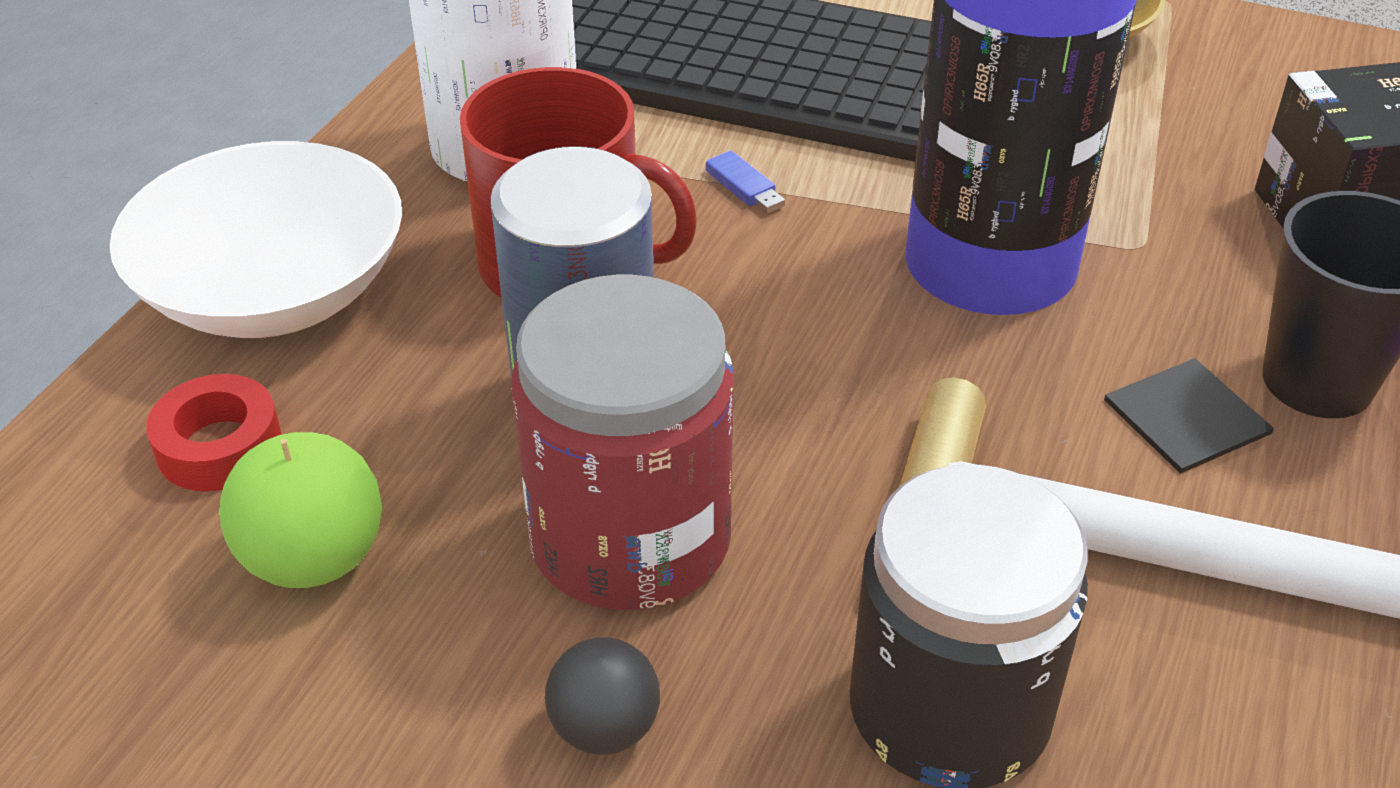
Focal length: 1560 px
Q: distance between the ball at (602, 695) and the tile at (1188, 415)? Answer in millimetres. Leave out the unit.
316
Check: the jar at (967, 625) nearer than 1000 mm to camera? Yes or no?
yes
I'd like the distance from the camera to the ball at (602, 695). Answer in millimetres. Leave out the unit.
560
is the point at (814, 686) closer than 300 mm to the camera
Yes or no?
no
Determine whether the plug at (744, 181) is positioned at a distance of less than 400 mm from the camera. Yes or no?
no
